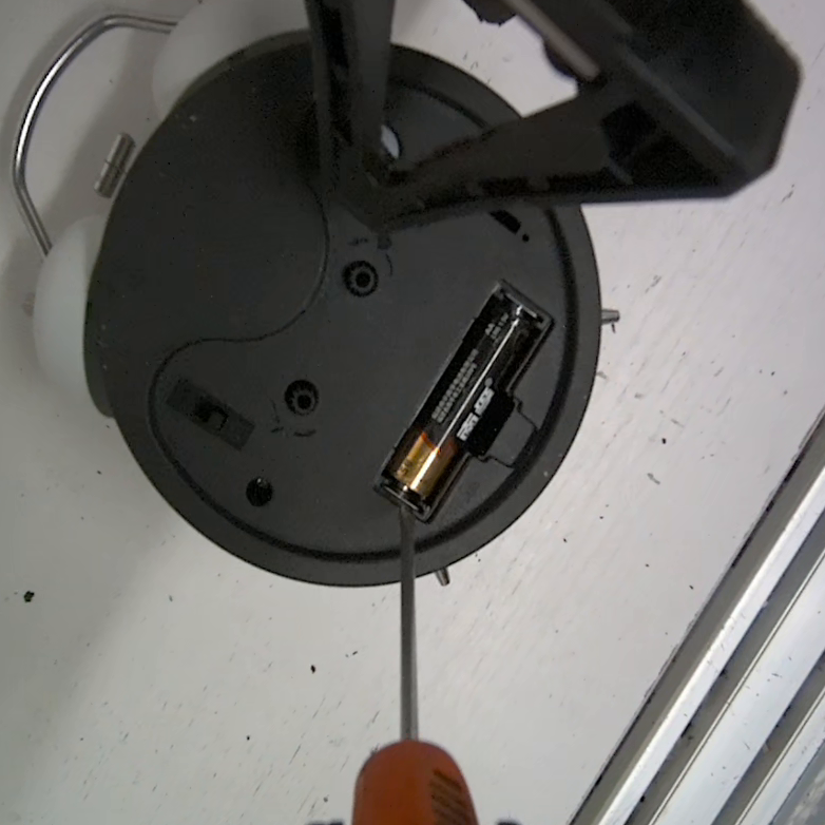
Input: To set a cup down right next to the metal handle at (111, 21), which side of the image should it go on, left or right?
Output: left
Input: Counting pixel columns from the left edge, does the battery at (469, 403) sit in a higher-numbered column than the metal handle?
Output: yes
